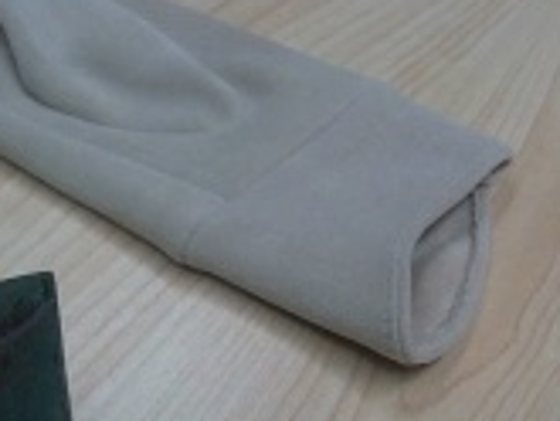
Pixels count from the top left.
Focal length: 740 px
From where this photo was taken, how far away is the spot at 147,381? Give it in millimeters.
146 mm
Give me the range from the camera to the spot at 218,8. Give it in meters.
0.267 m
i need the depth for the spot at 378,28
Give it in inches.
10.4 in
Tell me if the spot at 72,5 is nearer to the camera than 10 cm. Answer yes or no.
no
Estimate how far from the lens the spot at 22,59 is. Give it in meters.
0.213 m
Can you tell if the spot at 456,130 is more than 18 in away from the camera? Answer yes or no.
no
